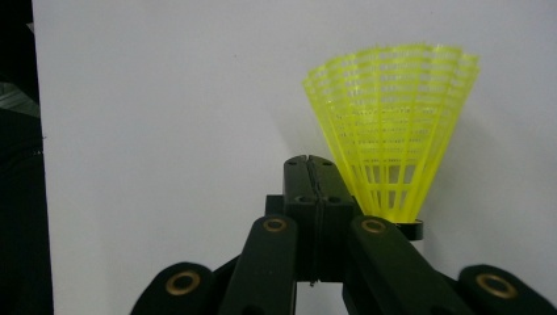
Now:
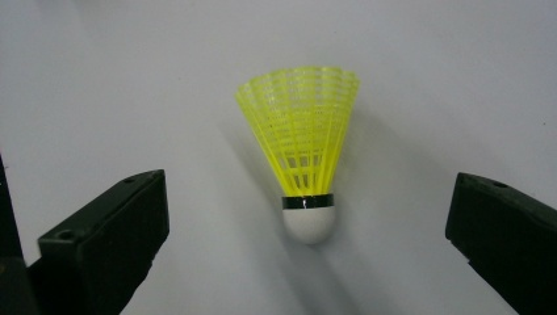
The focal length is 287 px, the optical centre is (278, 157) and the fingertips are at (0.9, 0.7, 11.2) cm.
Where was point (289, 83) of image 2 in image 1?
[383, 67]
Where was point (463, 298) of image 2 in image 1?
out of view
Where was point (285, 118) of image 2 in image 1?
[371, 116]
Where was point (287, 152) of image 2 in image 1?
[367, 162]
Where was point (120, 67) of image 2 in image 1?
[170, 41]
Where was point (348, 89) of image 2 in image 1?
[465, 81]
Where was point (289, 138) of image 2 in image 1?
[373, 143]
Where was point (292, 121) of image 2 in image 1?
[380, 120]
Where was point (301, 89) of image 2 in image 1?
[400, 77]
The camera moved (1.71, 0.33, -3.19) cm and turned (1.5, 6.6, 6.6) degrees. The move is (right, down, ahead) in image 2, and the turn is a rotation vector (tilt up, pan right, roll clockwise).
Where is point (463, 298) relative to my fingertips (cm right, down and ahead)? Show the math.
Same point in image 1: out of view, so can't triangulate
Estimated depth ≈ 13.5 cm
Right of the camera = (x - centre x) × depth / focal length = (463 - 278) × 13.5 / 287 = 8.7 cm
Down from the camera = (y - centre y) × depth / focal length = (298 - 157) × 13.5 / 287 = 6.6 cm
From the fingertips = (right, down, depth) - fingertips = (8.7, 6.6, 13.5) - (0.9, 0.7, 11.2) = (7.8, 5.9, 2.3) cm
Between the fingers? no
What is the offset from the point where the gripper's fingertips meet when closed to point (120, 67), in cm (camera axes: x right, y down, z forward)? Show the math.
Same point in image 1: (170, 41)
Lens distortion: small
Without the rotation = (170, 41) rotated by (-1.5, -6.6, -6.6) degrees = (119, 59)
Parallax in y = 59 - 67 = -8 px, too small to triangulate
Estimated depth ≈ 21.6 cm
Right of the camera = (x - centre x) × depth / focal length = (120 - 278) × 21.6 / 287 = -11.9 cm
Down from the camera = (y - centre y) × depth / focal length = (67 - 157) × 21.6 / 287 = -6.8 cm
From the fingertips = (right, down, depth) - fingertips = (-11.9, -6.8, 21.6) - (0.9, 0.7, 11.2) = (-12.8, -7.5, 10.4) cm
Between the fingers? no
